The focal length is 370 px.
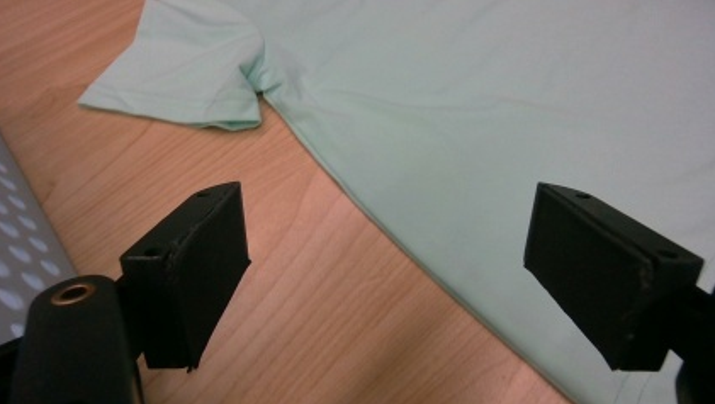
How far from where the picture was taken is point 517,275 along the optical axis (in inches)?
6.54

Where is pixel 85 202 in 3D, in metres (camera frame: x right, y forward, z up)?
(-0.148, 0.199, 0.000)

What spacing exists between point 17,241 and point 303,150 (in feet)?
0.431

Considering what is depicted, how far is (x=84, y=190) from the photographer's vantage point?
202 millimetres

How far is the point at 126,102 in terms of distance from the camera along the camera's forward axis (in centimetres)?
23.3

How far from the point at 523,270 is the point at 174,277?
14.9cm

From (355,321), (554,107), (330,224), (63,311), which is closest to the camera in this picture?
(63,311)

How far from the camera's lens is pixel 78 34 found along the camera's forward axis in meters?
0.270

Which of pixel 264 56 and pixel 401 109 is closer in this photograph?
pixel 401 109

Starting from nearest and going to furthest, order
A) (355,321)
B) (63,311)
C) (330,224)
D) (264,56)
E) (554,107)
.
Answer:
(63,311), (355,321), (330,224), (554,107), (264,56)

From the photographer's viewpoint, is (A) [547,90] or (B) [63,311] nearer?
(B) [63,311]

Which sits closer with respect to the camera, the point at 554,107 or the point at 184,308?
the point at 184,308

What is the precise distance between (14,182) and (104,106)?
0.069 m

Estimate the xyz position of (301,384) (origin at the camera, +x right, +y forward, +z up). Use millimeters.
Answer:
(-23, 150, -75)

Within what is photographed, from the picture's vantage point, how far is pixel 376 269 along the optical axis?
17.1 centimetres

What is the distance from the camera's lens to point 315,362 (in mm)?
154

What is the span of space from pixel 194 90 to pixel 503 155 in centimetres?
19.1

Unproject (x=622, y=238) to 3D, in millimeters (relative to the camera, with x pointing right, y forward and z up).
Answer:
(52, 72, -7)

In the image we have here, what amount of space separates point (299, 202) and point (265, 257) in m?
0.033

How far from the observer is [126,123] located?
225 millimetres

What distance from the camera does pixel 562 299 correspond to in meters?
0.088

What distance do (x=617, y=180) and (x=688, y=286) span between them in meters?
0.142

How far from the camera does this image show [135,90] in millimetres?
238
